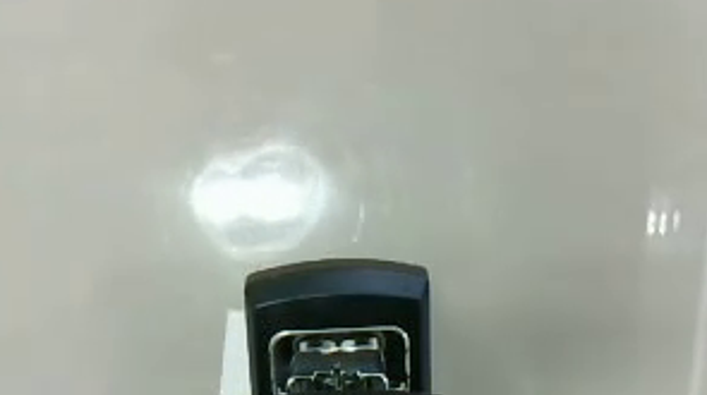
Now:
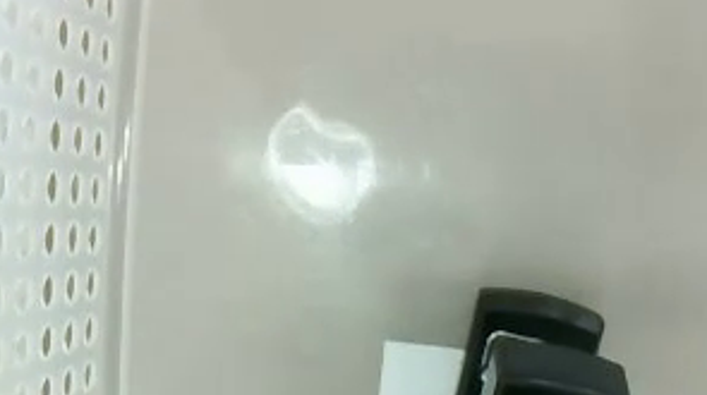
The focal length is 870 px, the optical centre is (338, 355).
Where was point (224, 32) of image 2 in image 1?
out of view
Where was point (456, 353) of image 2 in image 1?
hidden
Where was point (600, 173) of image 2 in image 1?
[475, 121]
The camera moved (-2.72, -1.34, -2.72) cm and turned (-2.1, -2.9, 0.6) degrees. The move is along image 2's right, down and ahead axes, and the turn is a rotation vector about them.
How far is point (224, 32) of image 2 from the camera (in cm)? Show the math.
Same point in image 1: out of view, so can't triangulate
Depth by eye ≈ 21.6 cm
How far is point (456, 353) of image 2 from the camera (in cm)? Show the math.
Same point in image 1: hidden, so can't triangulate
Depth by eye ≈ 22.2 cm
